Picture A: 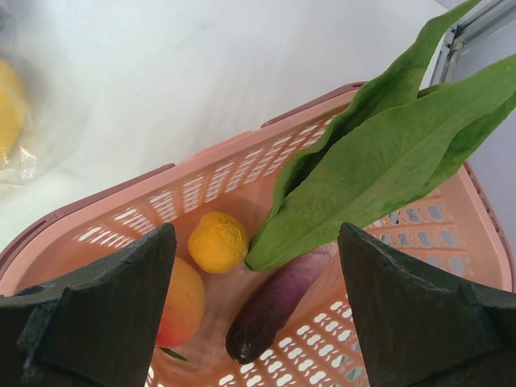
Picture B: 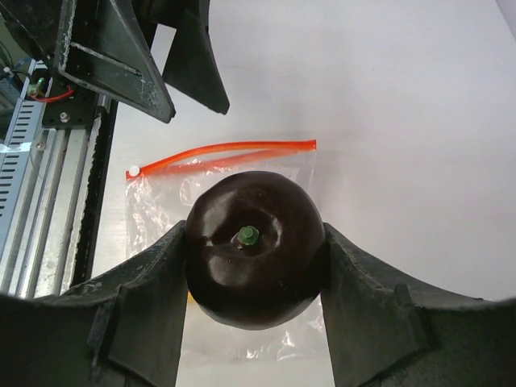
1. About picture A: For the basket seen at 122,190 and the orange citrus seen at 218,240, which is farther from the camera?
the orange citrus
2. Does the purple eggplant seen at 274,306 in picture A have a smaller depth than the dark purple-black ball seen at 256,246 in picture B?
no
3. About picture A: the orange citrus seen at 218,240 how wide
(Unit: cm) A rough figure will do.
about 5 centimeters
